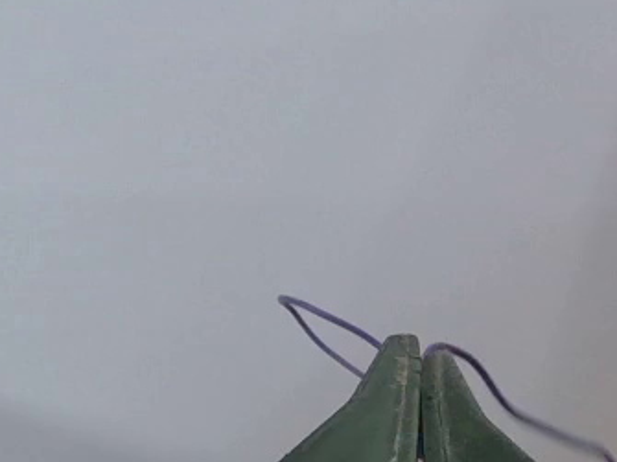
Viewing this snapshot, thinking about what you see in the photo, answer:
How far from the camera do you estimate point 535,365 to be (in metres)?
0.735

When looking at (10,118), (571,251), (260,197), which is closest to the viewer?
(10,118)

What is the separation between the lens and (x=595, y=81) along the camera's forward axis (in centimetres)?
68.7

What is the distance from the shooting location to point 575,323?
73.3 cm

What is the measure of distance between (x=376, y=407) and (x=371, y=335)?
597 mm

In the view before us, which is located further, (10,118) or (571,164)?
(571,164)

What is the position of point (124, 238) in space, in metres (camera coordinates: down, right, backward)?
(0.007, -0.140, -0.647)

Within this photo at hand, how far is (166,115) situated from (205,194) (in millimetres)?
67

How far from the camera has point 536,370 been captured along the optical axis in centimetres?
73.7

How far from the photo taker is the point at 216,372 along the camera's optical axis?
2.237 ft

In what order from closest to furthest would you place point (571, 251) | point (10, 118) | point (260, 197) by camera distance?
point (10, 118), point (260, 197), point (571, 251)

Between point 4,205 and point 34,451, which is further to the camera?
point 34,451

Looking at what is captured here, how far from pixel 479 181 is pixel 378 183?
0.092 m

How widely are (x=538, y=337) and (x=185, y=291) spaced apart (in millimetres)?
326

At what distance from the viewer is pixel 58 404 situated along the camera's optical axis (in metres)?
0.664

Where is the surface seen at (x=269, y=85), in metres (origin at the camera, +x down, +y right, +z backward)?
(-0.114, -0.028, -0.642)

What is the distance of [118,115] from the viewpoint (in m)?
0.628

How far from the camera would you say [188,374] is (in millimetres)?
679

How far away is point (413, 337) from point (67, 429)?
29.4cm

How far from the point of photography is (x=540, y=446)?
2.471ft

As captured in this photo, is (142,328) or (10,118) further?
(142,328)

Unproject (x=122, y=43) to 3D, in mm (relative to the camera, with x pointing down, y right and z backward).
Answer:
(-138, -134, -618)

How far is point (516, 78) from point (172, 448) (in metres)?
0.432
